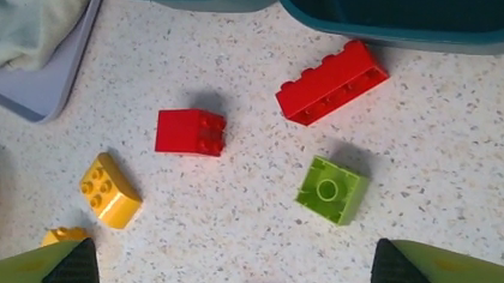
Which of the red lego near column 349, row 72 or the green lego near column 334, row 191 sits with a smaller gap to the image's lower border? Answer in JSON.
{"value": "the green lego"}

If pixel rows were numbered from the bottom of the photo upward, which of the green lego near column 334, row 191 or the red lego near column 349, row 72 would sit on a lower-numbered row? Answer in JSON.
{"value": "the green lego"}

